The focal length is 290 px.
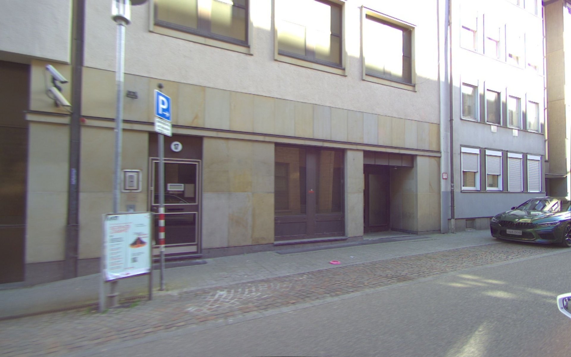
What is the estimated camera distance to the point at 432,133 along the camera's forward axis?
420 inches

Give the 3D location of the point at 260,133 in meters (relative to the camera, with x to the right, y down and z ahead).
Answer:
(-0.70, -1.16, 7.52)

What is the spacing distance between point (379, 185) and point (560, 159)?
37.5 ft

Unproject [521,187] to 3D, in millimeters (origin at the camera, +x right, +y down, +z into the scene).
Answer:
(10640, 294, 13347)

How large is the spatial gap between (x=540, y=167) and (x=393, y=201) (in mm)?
8907

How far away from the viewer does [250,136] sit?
7398 mm

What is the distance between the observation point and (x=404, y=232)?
401 inches

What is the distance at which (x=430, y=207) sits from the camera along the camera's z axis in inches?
412

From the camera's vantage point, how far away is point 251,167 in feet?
24.4

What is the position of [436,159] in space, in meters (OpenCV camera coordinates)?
(5.42, -0.75, 10.66)

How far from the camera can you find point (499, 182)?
12.5 meters

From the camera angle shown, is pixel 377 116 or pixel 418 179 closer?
pixel 377 116

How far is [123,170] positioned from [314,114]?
502 cm

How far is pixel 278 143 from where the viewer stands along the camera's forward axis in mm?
7961

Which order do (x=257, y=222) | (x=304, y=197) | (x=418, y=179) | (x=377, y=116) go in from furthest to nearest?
(x=418, y=179) > (x=377, y=116) > (x=304, y=197) > (x=257, y=222)

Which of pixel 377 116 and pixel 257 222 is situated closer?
pixel 257 222

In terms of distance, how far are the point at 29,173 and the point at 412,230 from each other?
34.6ft

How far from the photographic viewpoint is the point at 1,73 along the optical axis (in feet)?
18.5

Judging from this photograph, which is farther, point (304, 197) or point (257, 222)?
point (304, 197)

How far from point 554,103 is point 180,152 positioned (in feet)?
62.9

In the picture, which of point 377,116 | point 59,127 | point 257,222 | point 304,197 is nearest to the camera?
point 59,127

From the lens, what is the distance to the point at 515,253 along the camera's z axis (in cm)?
726

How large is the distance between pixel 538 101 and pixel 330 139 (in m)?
12.6
